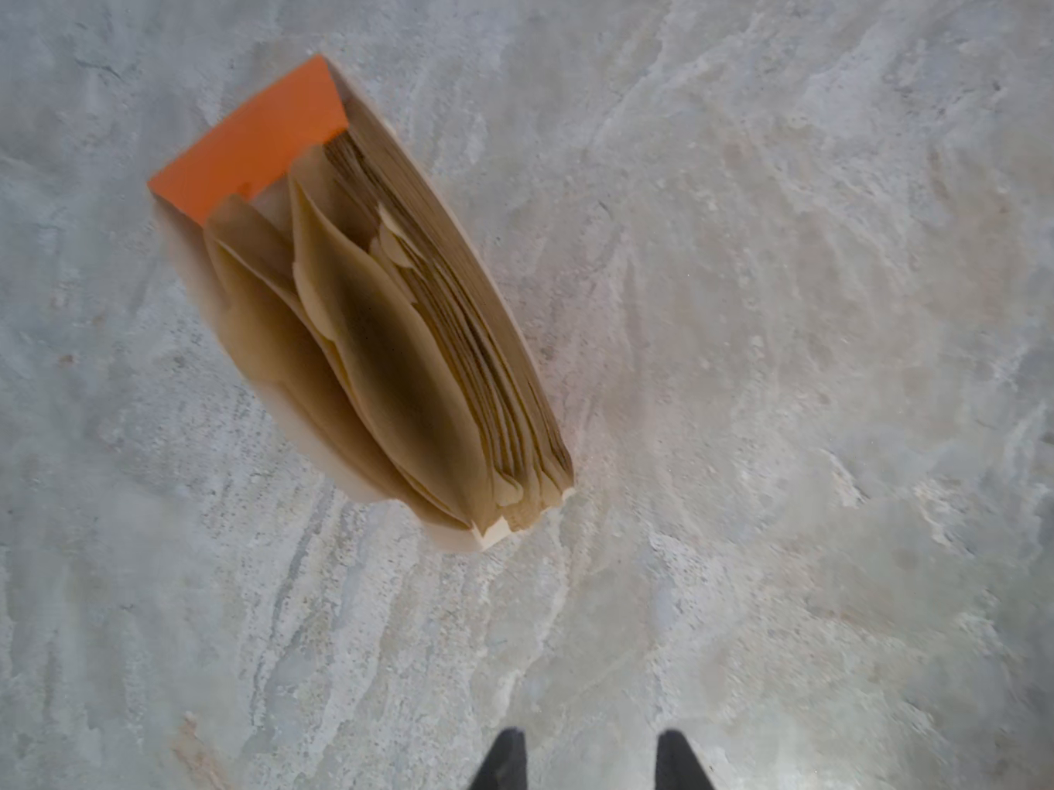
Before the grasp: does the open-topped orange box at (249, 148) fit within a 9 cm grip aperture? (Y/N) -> Y
